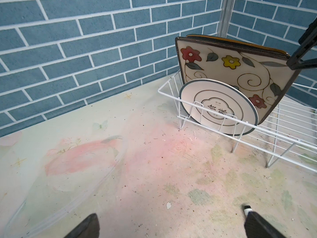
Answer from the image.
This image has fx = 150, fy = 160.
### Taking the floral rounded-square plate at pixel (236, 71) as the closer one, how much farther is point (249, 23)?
30.2cm

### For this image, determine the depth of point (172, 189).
30.4cm

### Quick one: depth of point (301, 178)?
29.6cm

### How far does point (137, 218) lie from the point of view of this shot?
27.3cm

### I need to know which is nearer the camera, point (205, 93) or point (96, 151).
point (205, 93)

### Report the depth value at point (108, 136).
42.2cm

